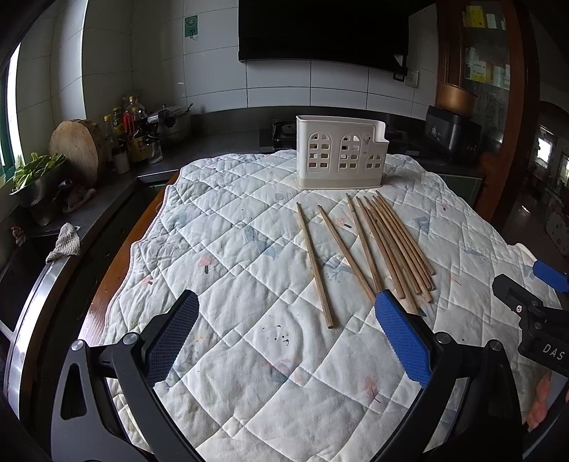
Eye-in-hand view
Tell me how far into the scene pixel x=319, y=406 sits, measured from the camera. Use inches.
=> around 5.5 inches
Could you figure out which of pixel x=182, y=101 and pixel x=147, y=131 is farther away?
=> pixel x=182, y=101
Need depth of pixel x=274, y=218 from the camera. Use inches.
=> around 14.0 inches
